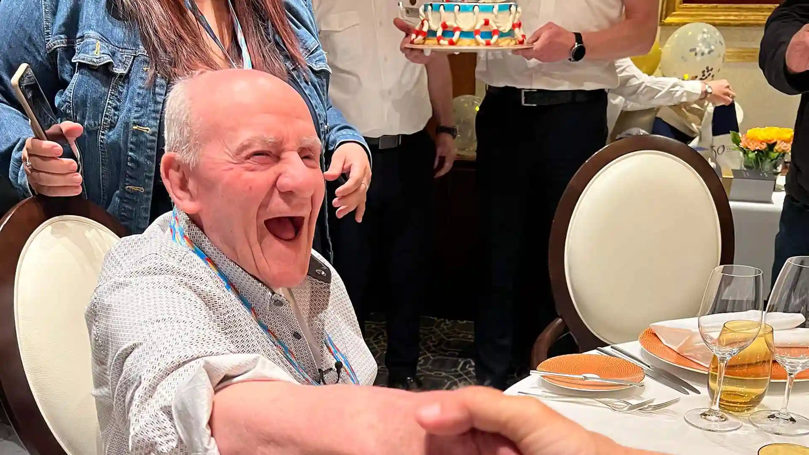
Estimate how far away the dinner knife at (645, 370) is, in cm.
119.3
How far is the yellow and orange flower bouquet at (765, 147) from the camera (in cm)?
275.4
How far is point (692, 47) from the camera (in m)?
3.119
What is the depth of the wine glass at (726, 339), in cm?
107.5
